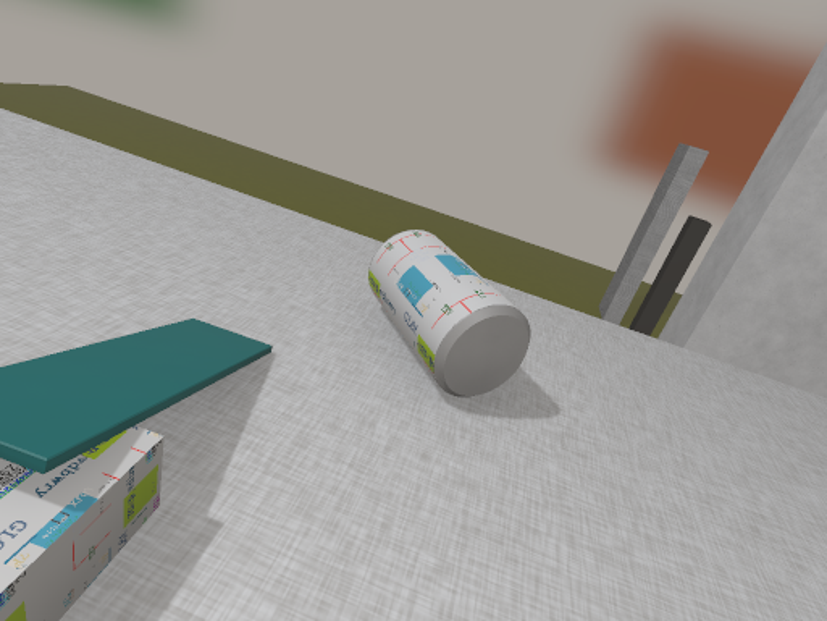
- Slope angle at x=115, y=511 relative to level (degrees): 90°
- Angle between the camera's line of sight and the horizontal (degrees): 25°
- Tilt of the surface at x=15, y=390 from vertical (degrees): 73°
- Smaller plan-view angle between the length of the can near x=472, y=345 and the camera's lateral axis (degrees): 65°
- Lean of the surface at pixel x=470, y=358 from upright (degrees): 0°
